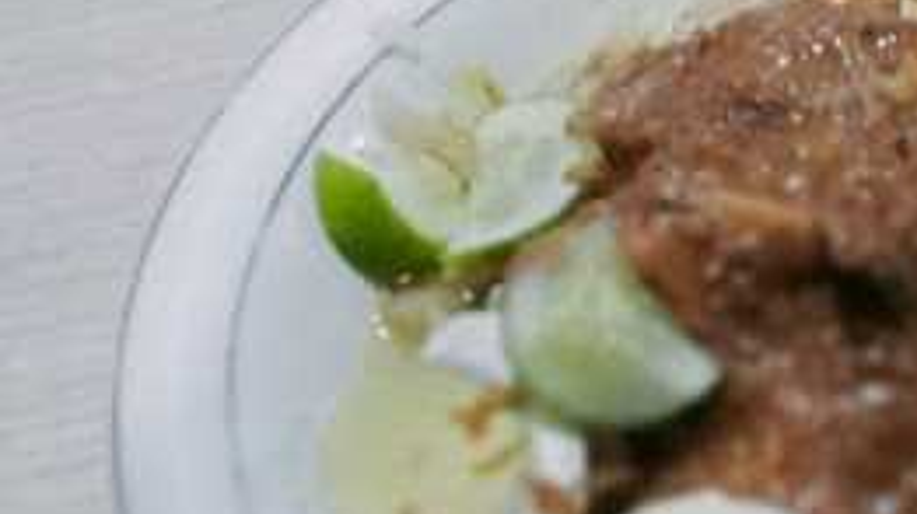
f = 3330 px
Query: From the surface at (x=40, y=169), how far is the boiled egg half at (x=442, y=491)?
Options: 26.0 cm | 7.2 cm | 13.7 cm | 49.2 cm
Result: 13.7 cm
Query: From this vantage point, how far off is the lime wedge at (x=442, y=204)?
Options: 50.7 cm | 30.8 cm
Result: 50.7 cm
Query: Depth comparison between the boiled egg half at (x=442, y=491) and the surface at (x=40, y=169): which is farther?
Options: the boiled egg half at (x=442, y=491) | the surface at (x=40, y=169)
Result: the surface at (x=40, y=169)
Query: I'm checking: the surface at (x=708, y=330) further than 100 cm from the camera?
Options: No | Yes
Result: No
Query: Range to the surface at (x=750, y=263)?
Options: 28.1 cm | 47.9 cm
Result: 47.9 cm
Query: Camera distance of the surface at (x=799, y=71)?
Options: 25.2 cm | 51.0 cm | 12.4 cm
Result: 51.0 cm
